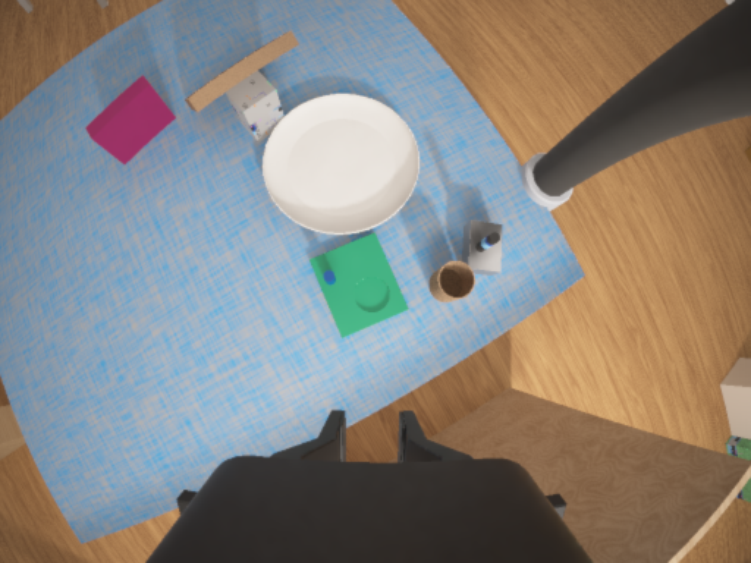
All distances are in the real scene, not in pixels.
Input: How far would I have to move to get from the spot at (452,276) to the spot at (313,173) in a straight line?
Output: 25 cm.
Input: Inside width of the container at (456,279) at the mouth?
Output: 5 cm.
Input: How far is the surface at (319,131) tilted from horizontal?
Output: 1°.
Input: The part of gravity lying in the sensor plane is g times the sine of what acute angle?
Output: 8°.
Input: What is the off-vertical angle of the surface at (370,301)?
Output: 89°.
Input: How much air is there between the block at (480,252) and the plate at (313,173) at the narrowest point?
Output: 9 cm.
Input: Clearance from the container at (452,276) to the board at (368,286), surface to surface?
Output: 4 cm.
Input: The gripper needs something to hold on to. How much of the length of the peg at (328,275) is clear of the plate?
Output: 4 cm.
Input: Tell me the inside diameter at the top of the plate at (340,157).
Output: 23 cm.
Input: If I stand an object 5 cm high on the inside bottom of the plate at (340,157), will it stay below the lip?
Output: No.
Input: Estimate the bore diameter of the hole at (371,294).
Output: 5 cm.
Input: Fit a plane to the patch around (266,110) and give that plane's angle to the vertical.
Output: 0°.
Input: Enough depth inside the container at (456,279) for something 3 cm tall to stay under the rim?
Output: Yes.
